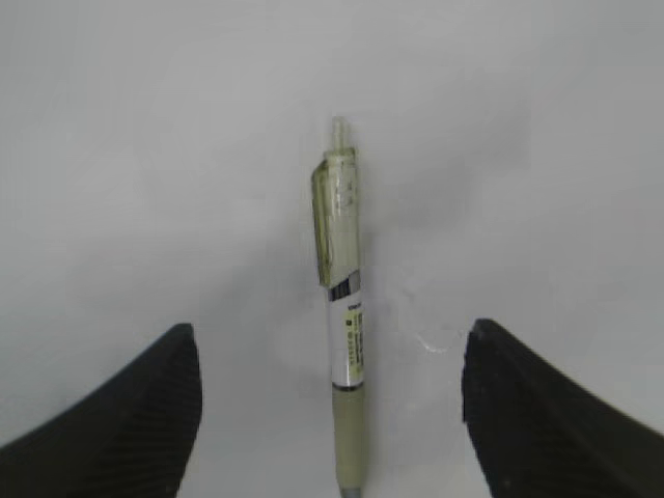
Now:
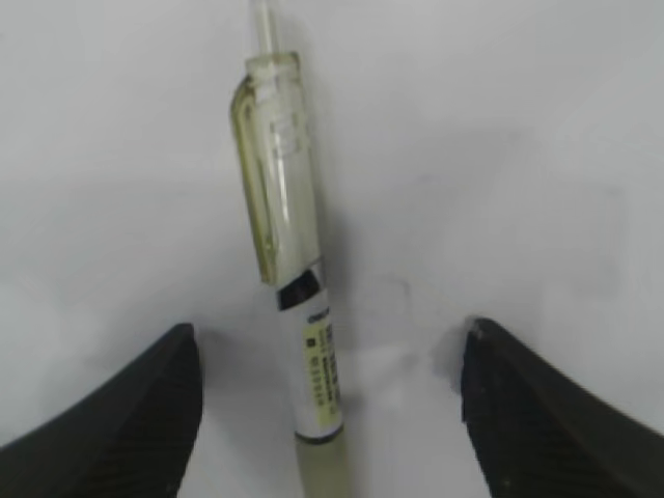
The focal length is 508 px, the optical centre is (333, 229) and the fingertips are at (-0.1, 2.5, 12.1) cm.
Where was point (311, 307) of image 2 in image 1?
[350, 300]
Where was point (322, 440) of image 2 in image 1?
[349, 388]
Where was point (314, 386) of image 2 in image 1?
[349, 351]
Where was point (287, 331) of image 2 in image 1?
[334, 314]
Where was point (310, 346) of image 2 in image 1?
[348, 324]
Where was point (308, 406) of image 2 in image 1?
[343, 364]
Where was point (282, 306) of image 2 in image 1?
[332, 298]
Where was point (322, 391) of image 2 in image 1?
[353, 355]
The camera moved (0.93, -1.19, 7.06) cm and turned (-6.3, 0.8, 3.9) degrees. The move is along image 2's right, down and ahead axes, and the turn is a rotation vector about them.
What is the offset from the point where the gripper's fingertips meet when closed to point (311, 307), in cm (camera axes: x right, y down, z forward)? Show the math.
In image 1: (350, 300)
Lens distortion: small
With the camera's turn undone = (350, 300) rotated by (6.3, -0.8, -3.9) degrees = (346, 243)
Shift in y = 243 - 307 = -64 px
Pixels from centre = 243 - 229 = 14 px
Depth = (focal length · move down - pixels from centre · move ahead) / shift = (508 · (-1.19) - 14 · 7.06) / (-64) = (-604.52 - 98.84) / (-64) = -703.36 / (-64) = 11.0 cm
Right of the camera = (x - centre x) · depth / focal length = (311 - 333) · 11.0 / 508 = -0.5 cm
Down from the camera = (y - centre y) · depth / focal length = (307 - 229) · 11.0 / 508 = 1.7 cm
Offset = (right, down, depth) - fingertips = (-0.5, 1.7, 11.0) - (-0.1, 2.5, 12.1) = (-0.4, -0.8, -1.1) cm
Between the fingers? maybe
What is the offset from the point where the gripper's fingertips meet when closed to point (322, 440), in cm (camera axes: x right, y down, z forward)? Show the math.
In image 1: (349, 388)
Lens distortion: small
With the camera's turn undone = (349, 388) rotated by (6.3, -0.8, -3.9) degrees = (350, 327)
Shift in y = 327 - 440 = -113 px
Pixels from centre = 327 - 229 = 98 px
Depth = (focal length · move down - pixels from centre · move ahead) / shift = (508 · (-1.19) - 98 · 7.06) / (-113) = (-604.52 - 691.88) / (-113) = -1296.4 / (-113) = 11.5 cm
Right of the camera = (x - centre x) · depth / focal length = (322 - 333) · 11.5 / 508 = -0.2 cm
Down from the camera = (y - centre y) · depth / focal length = (440 - 229) · 11.5 / 508 = 4.8 cm
Offset = (right, down, depth) - fingertips = (-0.2, 4.8, 11.5) - (-0.1, 2.5, 12.1) = (-0.1, 2.3, -0.6) cm
Between the fingers? maybe
